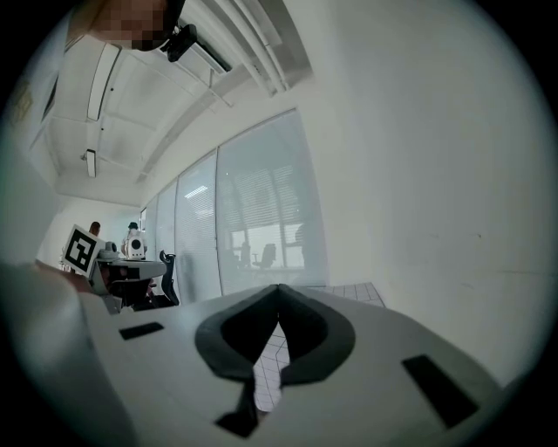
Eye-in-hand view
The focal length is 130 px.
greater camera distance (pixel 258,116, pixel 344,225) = pixel 258,116
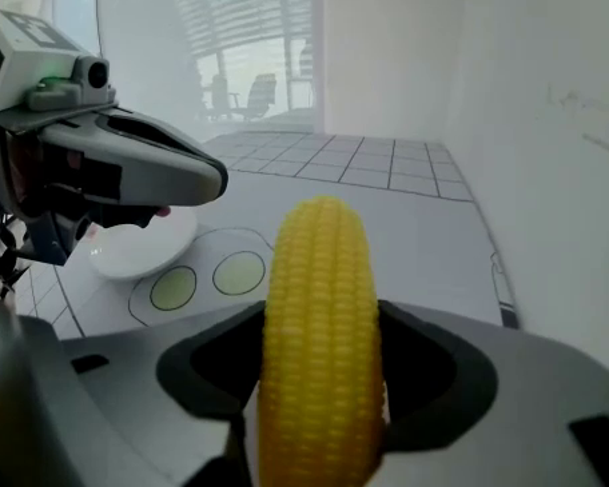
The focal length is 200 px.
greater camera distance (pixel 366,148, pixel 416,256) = pixel 366,148
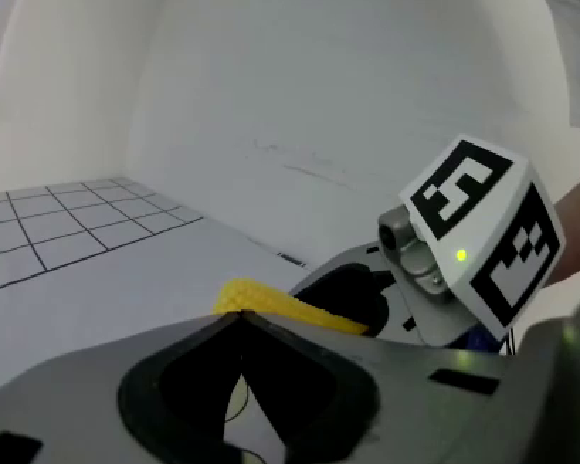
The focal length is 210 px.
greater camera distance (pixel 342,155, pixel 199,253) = pixel 342,155
